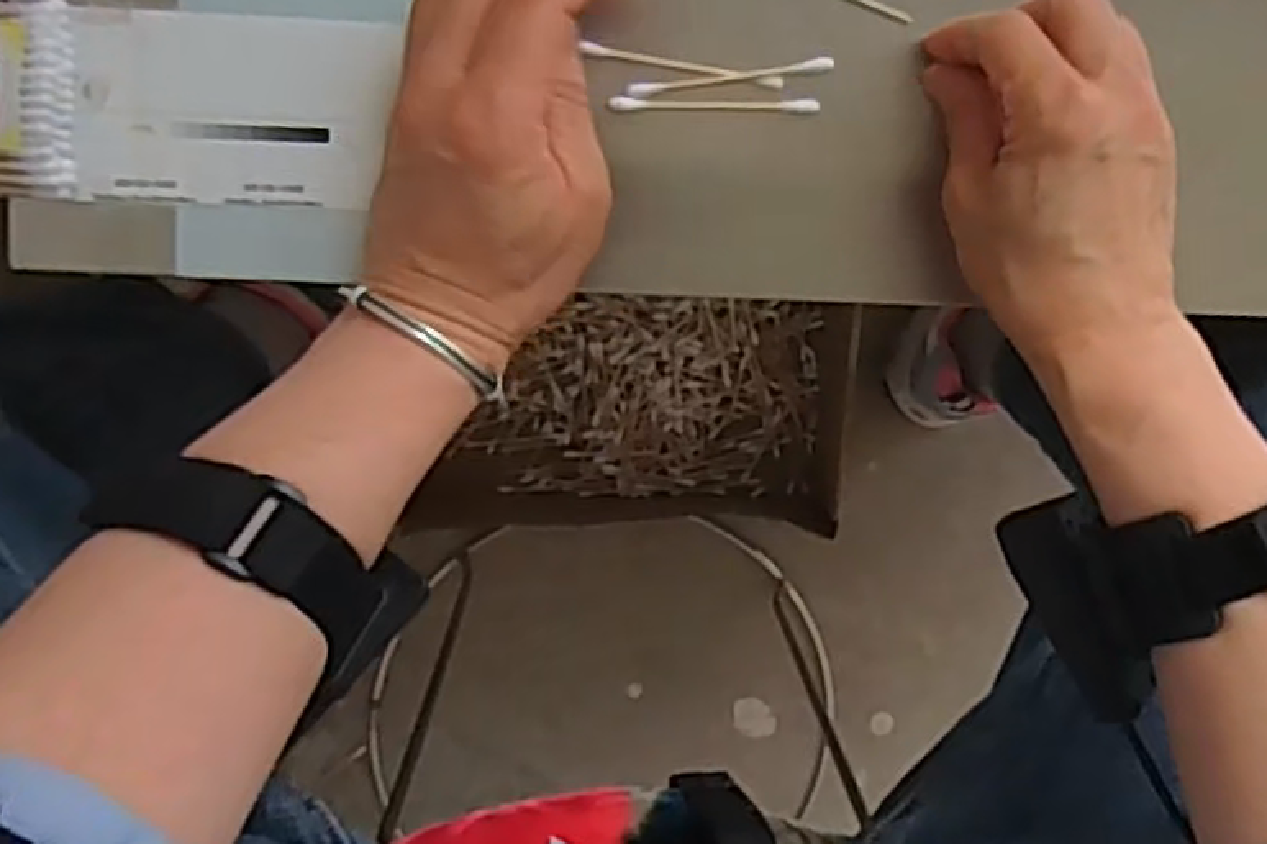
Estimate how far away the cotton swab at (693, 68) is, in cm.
40.3
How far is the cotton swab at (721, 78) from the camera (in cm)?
40.4
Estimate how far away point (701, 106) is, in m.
0.403
